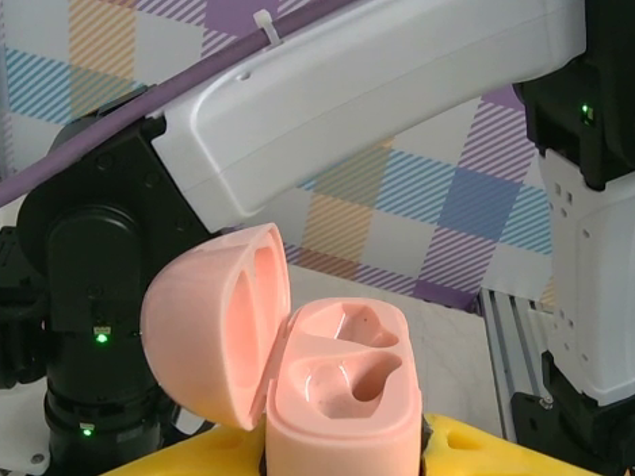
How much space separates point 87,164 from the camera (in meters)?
0.197

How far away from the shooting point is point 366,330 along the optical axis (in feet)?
0.314

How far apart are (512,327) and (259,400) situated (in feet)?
2.176

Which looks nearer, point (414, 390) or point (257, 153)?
point (414, 390)

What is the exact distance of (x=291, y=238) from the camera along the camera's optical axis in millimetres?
771

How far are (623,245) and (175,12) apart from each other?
0.582 m

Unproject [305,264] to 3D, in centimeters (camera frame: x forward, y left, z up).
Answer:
(78.6, 1.7, -3.9)

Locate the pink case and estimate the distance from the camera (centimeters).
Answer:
[337,440], 6.0 centimeters

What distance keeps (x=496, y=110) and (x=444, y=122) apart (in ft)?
0.208

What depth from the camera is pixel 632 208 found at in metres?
0.278

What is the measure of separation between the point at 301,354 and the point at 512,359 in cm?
60.4

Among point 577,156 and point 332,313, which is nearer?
point 332,313

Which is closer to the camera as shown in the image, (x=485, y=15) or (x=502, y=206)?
(x=485, y=15)

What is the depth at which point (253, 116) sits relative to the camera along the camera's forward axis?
0.682 ft

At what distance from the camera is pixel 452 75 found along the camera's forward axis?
0.218 metres

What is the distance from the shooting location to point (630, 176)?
0.262 meters

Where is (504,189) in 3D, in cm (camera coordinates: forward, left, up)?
(68.6, -24.5, 6.3)

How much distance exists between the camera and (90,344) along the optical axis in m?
0.234
